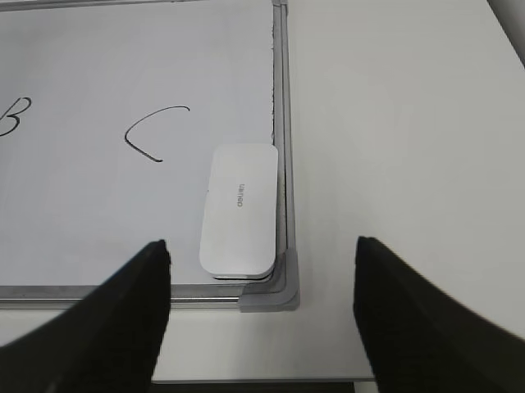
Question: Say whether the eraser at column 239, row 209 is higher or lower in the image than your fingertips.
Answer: higher

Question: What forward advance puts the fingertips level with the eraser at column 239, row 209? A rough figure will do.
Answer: 208 millimeters

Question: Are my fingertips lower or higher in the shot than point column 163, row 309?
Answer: higher

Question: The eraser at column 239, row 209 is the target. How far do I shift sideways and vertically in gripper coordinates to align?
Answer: left: 14 millimeters / down: 93 millimeters

